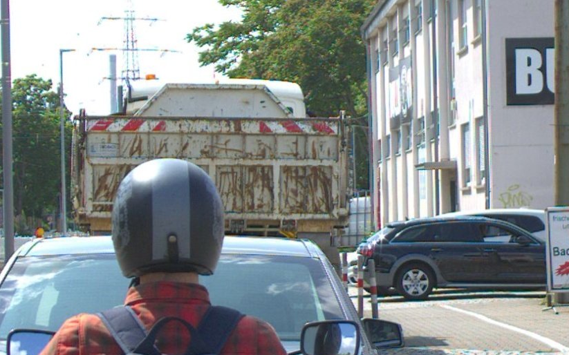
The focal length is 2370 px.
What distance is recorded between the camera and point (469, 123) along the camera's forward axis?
59567 mm

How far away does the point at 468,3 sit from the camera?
59.4 m

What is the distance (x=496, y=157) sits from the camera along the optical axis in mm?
52848

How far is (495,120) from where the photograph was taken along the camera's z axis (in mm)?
52833

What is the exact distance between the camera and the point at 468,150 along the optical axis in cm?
5960

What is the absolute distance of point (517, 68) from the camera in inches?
1957

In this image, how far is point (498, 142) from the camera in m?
52.8

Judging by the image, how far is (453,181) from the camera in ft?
209

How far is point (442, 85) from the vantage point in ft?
219
